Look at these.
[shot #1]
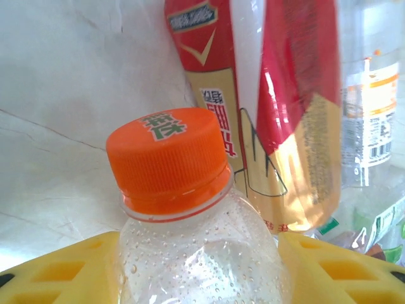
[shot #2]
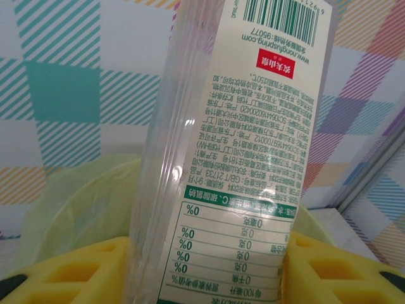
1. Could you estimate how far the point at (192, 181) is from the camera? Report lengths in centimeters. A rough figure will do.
7 cm.
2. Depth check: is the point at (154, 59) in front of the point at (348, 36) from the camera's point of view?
Yes.
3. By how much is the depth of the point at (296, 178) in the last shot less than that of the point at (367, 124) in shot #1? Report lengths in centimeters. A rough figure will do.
12 cm.
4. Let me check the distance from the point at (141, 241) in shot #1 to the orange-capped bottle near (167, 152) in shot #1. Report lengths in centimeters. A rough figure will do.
3 cm.
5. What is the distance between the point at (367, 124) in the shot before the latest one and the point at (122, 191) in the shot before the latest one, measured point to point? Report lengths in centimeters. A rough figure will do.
20 cm.
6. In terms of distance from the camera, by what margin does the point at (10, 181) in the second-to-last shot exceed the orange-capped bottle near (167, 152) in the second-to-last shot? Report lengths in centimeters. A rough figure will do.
3 cm.
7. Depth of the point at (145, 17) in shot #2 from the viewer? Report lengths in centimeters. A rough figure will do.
31 cm.
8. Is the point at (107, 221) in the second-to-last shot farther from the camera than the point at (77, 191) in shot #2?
No.
